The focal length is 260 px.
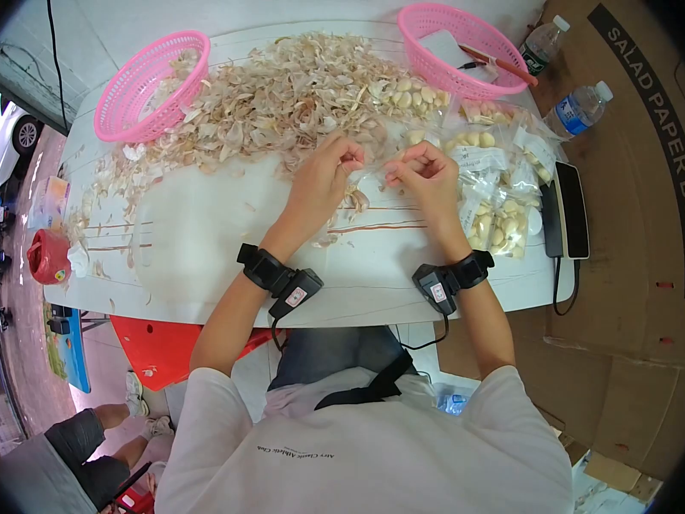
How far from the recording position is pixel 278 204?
0.344 metres

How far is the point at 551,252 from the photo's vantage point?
34.3 cm

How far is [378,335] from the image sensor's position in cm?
53.5

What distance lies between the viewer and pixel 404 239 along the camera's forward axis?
355 millimetres

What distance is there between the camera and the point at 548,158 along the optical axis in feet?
0.949

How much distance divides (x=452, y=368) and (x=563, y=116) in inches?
40.04

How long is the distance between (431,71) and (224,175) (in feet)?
1.199

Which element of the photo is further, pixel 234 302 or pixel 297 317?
pixel 297 317

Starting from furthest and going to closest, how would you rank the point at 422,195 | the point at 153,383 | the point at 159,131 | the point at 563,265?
the point at 153,383 > the point at 563,265 > the point at 159,131 > the point at 422,195

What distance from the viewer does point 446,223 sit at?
27.9cm

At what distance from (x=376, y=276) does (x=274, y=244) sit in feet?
0.464

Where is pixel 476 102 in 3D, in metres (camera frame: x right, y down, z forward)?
(0.229, -0.262, 0.347)

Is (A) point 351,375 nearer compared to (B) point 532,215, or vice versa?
(B) point 532,215

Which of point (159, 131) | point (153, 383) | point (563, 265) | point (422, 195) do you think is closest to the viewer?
point (422, 195)

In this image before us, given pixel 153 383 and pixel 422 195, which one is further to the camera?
pixel 153 383

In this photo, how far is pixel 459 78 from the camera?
30.7 cm

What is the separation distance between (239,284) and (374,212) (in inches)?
7.85

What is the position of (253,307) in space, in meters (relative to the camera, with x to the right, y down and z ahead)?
(-0.107, 0.061, 0.302)

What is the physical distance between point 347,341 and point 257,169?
0.330 m

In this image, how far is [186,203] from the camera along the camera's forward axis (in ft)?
1.115

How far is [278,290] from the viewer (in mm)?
299

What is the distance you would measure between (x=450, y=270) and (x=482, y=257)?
0.145 ft

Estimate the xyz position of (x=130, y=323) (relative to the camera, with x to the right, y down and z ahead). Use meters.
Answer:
(-0.581, 0.184, 0.529)
